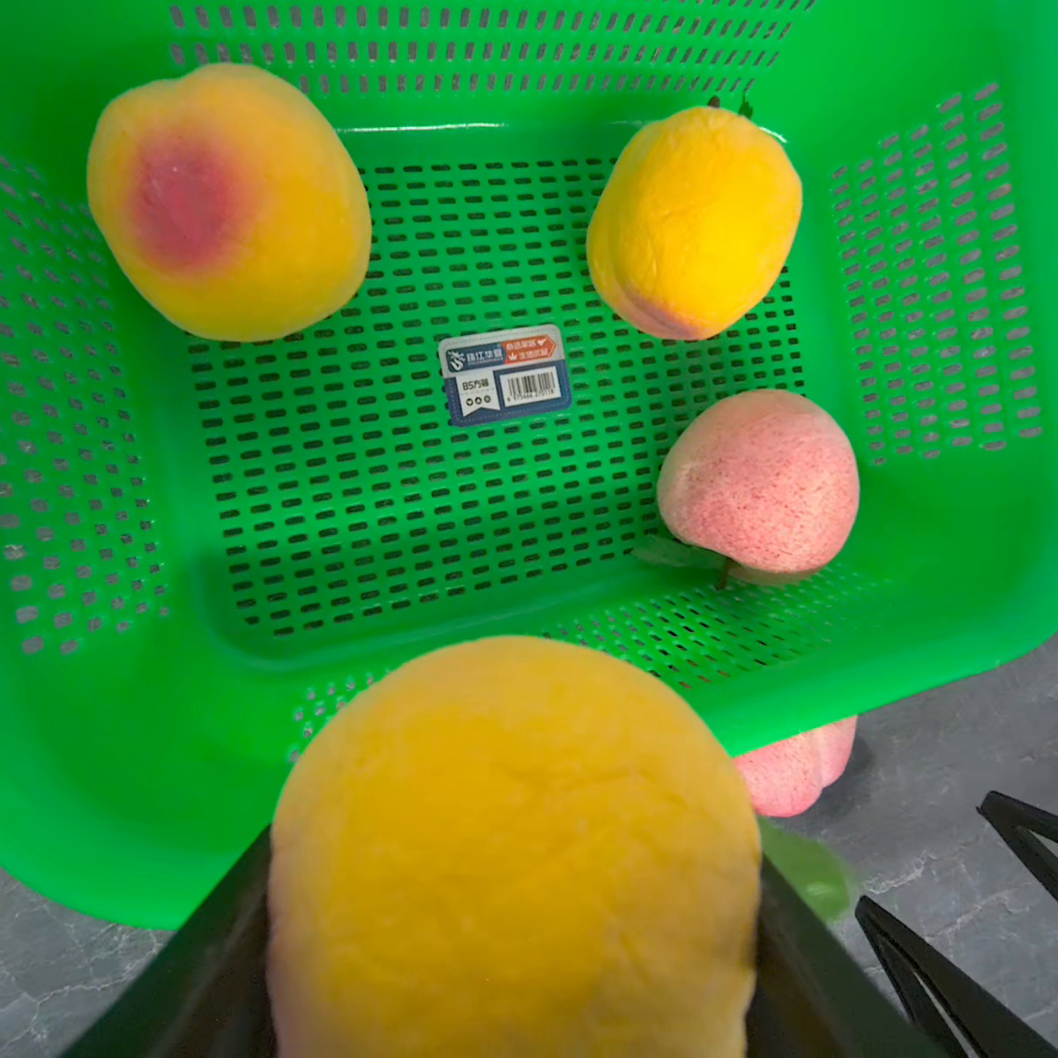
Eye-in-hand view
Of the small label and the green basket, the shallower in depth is the green basket.
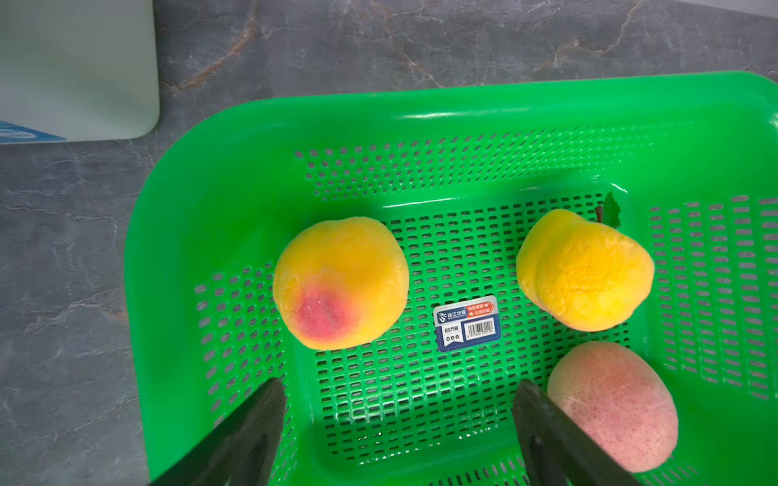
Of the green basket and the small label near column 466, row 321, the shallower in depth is the green basket.
